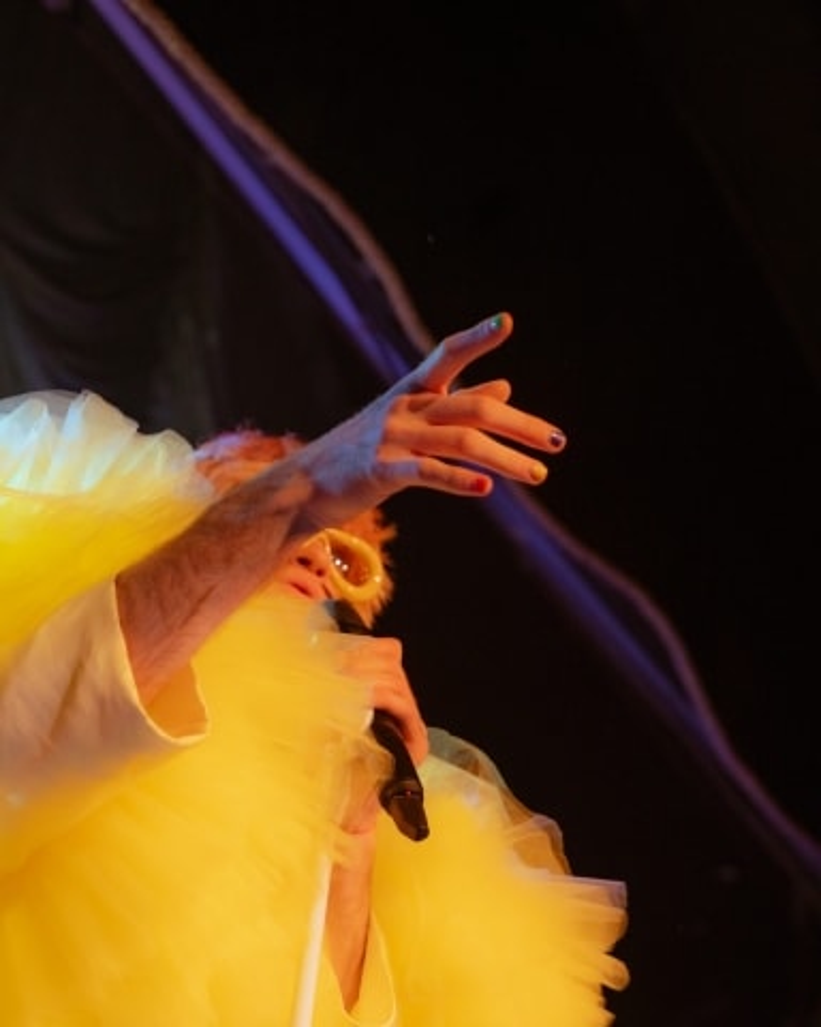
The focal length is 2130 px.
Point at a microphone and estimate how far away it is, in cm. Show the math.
Pixel: (392, 741)
Opposite edges: (343, 600), (420, 839)
Span in the image = sqrt((420 - 343)^2 + (839 - 600)^2) = 251 px
Physical span: about 23.5 cm
Distance = focal length * physical span / span in the image = 2130 * 23.5 / 251 = 199.4 cm
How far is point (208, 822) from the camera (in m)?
1.86
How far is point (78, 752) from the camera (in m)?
1.75
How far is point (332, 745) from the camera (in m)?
1.93
